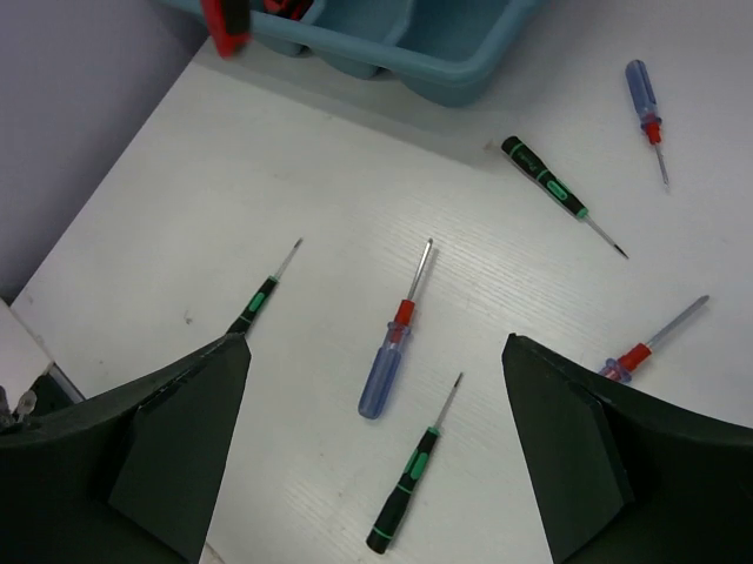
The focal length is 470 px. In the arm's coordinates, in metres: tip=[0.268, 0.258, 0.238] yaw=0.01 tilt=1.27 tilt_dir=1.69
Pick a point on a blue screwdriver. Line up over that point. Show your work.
Blue screwdriver: at (644, 100)
Going straight down, the gripper lands at: (483, 419)
Gap right in the image: about 0.159 m
Gap up in the image: about 0.250 m
Image right, in the arm's axes = (cos(yaw), sin(yaw)) = (cos(0.01), sin(0.01)) = (1.000, 0.010)
Image up, in the arm's axes = (-sin(yaw), cos(yaw)) = (-0.010, 1.000)
Move = gap right * image right + gap up * image up = 0.159 * (1.000, 0.010) + 0.250 * (-0.010, 1.000) = (0.157, 0.252) m
Goal = tip + move = (0.268, 0.258) + (0.157, 0.252) = (0.425, 0.510) m
Length of the move = sqrt(0.157^2 + 0.252^2) = 0.297 m
Lined up already (within 0.02 m)? 0.297 >= 0.02, so no
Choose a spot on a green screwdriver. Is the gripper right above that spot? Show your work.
Green screwdriver: at (241, 323)
Going straight down, the gripper lands at: (483, 419)
Gap right in the image: about -0.224 m
Gap up in the image: about 0.097 m
Image right, in the arm's axes = (cos(yaw), sin(yaw)) = (cos(0.01), sin(0.01)) = (1.000, 0.010)
Image up, in the arm's axes = (-sin(yaw), cos(yaw)) = (-0.010, 1.000)
Move = gap right * image right + gap up * image up = -0.224 * (1.000, 0.010) + 0.097 * (-0.010, 1.000) = (-0.225, 0.095) m
Goal = tip + move = (0.268, 0.258) + (-0.225, 0.095) = (0.043, 0.353) m
Length of the move = sqrt((-0.225)^2 + 0.095^2) = 0.244 m
Lined up (within 0.02 m)? 0.244 >= 0.02, so no
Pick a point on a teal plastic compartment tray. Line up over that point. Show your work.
Teal plastic compartment tray: at (442, 46)
Going straight down, the gripper lands at: (483, 419)
Gap right in the image: about -0.004 m
Gap up in the image: about 0.369 m
Image right, in the arm's axes = (cos(yaw), sin(yaw)) = (cos(0.01), sin(0.01)) = (1.000, 0.010)
Image up, in the arm's axes = (-sin(yaw), cos(yaw)) = (-0.010, 1.000)
Move = gap right * image right + gap up * image up = -0.004 * (1.000, 0.010) + 0.369 * (-0.010, 1.000) = (-0.008, 0.369) m
Goal = tip + move = (0.268, 0.258) + (-0.008, 0.369) = (0.260, 0.627) m
Length of the move = sqrt((-0.008)^2 + 0.369^2) = 0.369 m
Lined up already (within 0.02 m)? 0.369 >= 0.02, so no
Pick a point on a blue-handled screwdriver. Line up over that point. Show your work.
Blue-handled screwdriver: at (388, 358)
Going straight down, the gripper lands at: (483, 419)
Gap right in the image: about -0.072 m
Gap up in the image: about 0.049 m
Image right, in the arm's axes = (cos(yaw), sin(yaw)) = (cos(0.01), sin(0.01)) = (1.000, 0.010)
Image up, in the arm's axes = (-sin(yaw), cos(yaw)) = (-0.010, 1.000)
Move = gap right * image right + gap up * image up = -0.072 * (1.000, 0.010) + 0.049 * (-0.010, 1.000) = (-0.072, 0.048) m
Goal = tip + move = (0.268, 0.258) + (-0.072, 0.048) = (0.196, 0.306) m
Length of the move = sqrt((-0.072)^2 + 0.048^2) = 0.087 m
Lined up already (within 0.02 m)? 0.087 >= 0.02, so no
